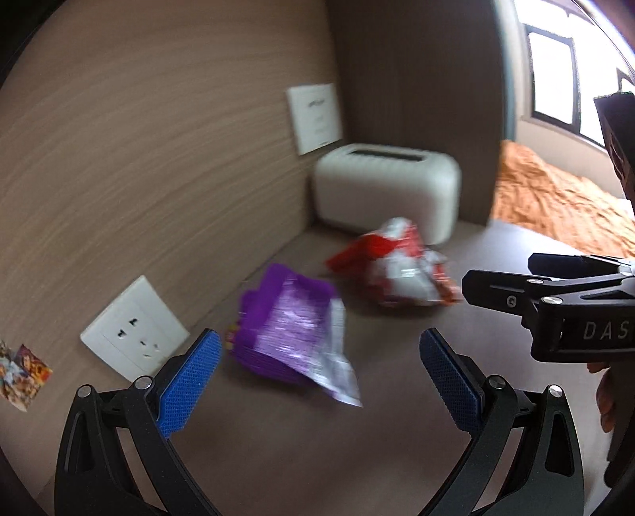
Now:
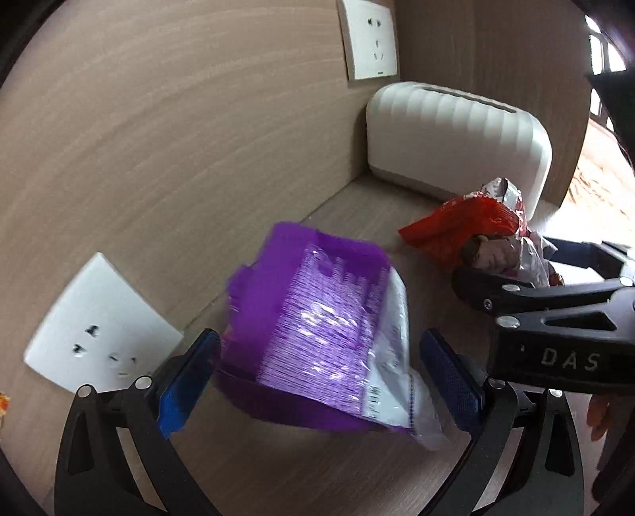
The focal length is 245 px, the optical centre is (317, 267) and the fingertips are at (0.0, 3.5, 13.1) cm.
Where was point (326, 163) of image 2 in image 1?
[284, 217]
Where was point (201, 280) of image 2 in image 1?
[202, 297]
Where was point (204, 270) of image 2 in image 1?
[204, 290]
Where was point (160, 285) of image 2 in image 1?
[177, 298]
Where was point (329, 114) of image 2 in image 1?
[284, 183]
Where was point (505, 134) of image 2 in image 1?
[411, 179]
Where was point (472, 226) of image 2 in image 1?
[369, 253]
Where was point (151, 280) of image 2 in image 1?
[172, 294]
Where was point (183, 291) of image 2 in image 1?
[191, 303]
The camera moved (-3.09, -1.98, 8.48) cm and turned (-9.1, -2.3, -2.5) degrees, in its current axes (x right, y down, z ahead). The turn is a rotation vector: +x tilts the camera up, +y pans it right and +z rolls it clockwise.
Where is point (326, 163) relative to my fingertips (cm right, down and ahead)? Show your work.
Match in image 1: (284, 217)
Lens distortion: small
Corrected for the turn = (284, 217) rotated by (9.1, 2.3, 2.5) degrees = (296, 174)
Parallax in x = 296 - 326 = -30 px
Pixels from centre = 296 - 317 = -21 px
Depth = (focal length × move right - pixels from centre × move ahead) / parallax = (245 × (-3.09) - (-21) × 8.48) / (-30) = (-757.05 - (-178.08)) / (-30) = -578.97 / (-30) = 19.3 cm
Right of the camera ≈ 0.8 cm
Down from the camera ≈ -8.8 cm
From the fingertips = (right, down, depth) - fingertips = (0.8, -8.8, 19.3) - (0.0, 3.5, 13.1) = (0.8, -12.3, 6.2) cm
Would the fingertips close on that exact spot? no
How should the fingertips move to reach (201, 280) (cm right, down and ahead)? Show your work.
Match in image 1: (202, 297)
Lens distortion: small
Corrected for the turn = (202, 297) rotated by (9.1, 2.3, 2.5) degrees = (214, 253)
Parallax in y = 253 - 280 = -27 px
Pixels from centre = 253 - 267 = -14 px
Depth = (focal length × move down - pixels from centre × move ahead) / parallax = (245 × (-1.98) - (-14) × 8.48) / (-27) = (-485.1 - (-118.72)) / (-27) = -366.38 / (-27) = 13.6 cm
Right of the camera ≈ -7.0 cm
Down from the camera ≈ 0.8 cm
From the fingertips = (right, down, depth) - fingertips = (-7.0, 0.8, 13.6) - (0.0, 3.5, 13.1) = (-7.0, -2.7, 0.5) cm
Would the fingertips close on that exact spot? no
